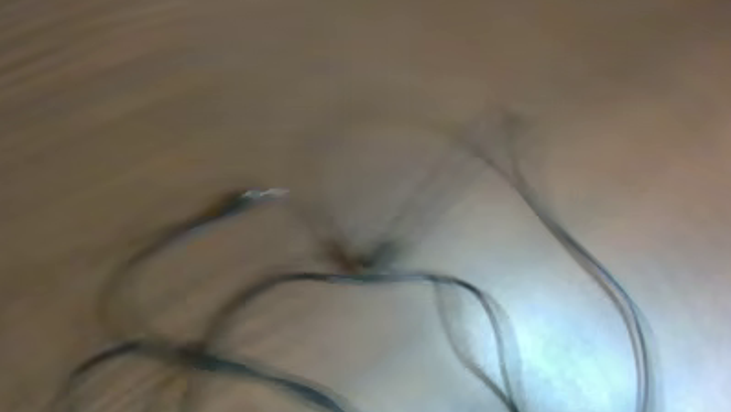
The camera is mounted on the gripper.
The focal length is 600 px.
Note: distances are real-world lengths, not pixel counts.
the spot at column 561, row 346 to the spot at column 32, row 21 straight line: 37.1 centimetres
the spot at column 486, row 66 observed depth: 41.4 centimetres
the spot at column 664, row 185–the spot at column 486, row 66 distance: 18.1 centimetres
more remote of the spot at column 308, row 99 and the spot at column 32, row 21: The spot at column 308, row 99
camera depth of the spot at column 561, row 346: 41.0 centimetres
